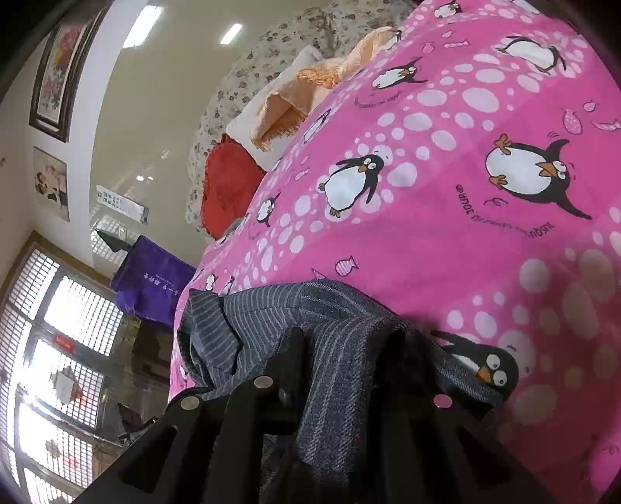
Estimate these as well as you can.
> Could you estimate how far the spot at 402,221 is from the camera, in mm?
It's about 109 mm away.
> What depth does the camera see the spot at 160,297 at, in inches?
Roughly 26.3 in from the viewpoint.
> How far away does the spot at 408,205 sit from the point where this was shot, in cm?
10.7 cm or so.
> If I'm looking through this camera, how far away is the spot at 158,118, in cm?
It's roughly 81.3 cm from the lens.
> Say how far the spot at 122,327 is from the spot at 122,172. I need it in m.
Around 1.635 m, point to point.
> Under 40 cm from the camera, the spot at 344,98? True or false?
true
